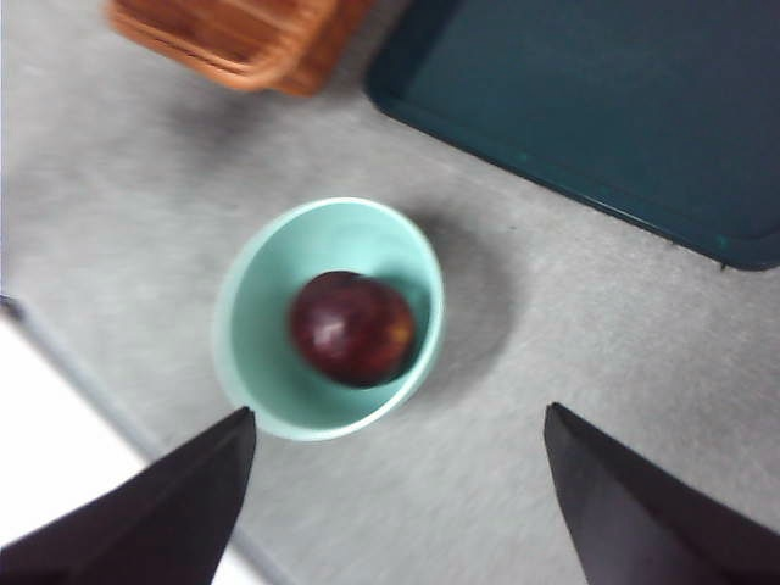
Q: Give me the range from the camera to the plum. (Unit: centimetres) Just the number.
A: 25.9
Q: Hey, is the hand aimed at the plum to within about 1.9 centimetres? Answer yes or no.
A: No.
